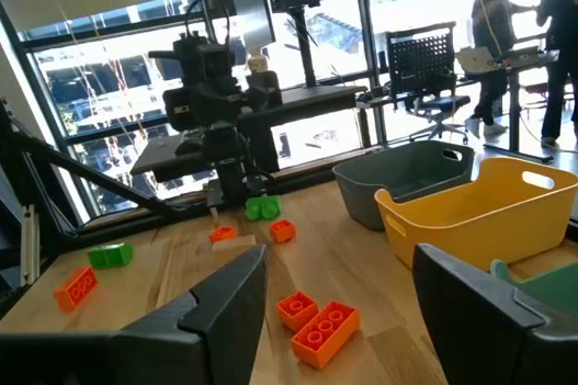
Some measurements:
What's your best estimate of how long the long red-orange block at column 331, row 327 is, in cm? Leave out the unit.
6.6
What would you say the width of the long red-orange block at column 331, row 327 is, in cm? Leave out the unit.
3.7
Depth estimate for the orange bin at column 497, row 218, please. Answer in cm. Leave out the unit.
34.7
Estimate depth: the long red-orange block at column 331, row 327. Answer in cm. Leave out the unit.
32.6
